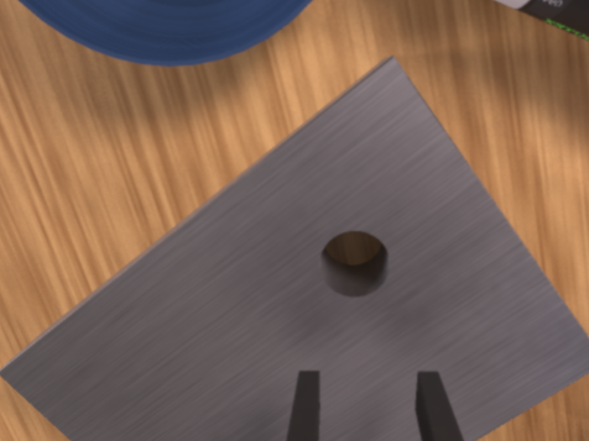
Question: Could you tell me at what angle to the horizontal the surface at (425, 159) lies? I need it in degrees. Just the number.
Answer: 0

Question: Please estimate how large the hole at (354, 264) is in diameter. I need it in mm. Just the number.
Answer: 22

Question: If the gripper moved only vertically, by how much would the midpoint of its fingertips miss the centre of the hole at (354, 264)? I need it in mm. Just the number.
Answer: 33

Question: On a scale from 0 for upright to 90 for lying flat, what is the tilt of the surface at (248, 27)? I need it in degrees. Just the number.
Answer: 38

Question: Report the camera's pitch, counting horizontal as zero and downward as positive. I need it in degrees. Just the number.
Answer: 74

